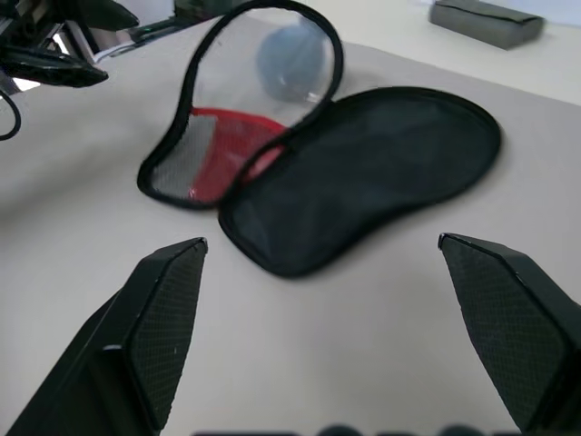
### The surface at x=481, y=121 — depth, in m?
about 0.321m

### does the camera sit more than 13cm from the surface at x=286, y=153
yep

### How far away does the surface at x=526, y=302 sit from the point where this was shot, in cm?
about 6.7cm

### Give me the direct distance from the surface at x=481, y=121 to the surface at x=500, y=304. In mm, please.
about 299mm

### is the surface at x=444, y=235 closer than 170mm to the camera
yep

